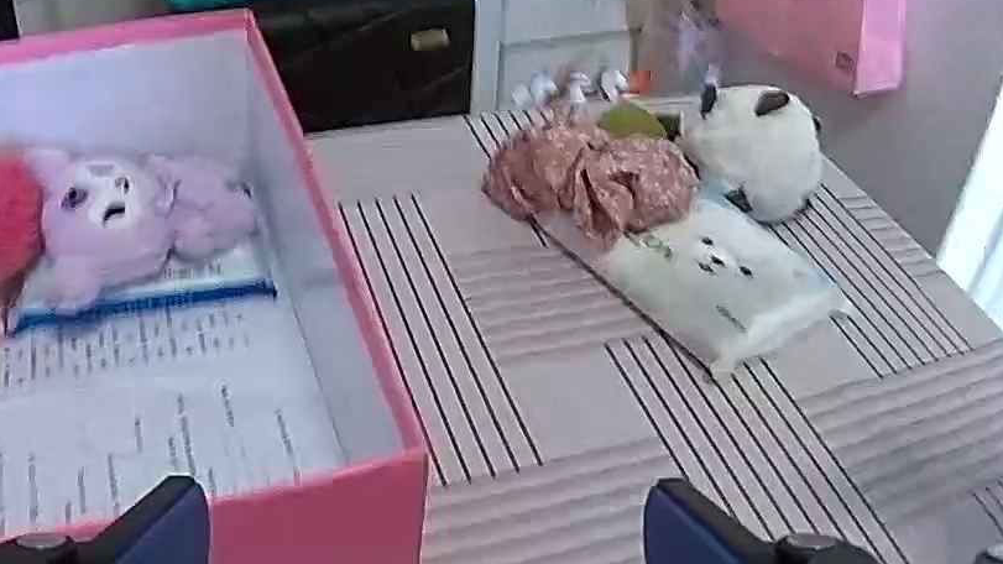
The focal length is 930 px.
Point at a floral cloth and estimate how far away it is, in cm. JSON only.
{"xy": [593, 172], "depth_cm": 43.5}
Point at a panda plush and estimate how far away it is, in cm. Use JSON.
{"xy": [759, 147], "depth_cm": 46.7}
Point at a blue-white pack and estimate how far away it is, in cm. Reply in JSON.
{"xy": [151, 288], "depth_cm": 41.3}
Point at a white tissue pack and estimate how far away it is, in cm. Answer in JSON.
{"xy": [722, 277], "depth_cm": 43.1}
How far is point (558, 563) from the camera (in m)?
0.329
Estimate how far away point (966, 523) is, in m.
0.339
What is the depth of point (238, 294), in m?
0.426
